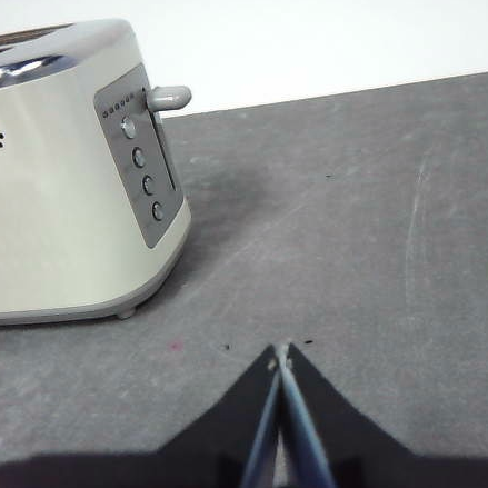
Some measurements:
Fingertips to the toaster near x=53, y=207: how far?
238 mm
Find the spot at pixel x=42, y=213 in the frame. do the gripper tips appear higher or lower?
lower
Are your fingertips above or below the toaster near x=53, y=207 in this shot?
below
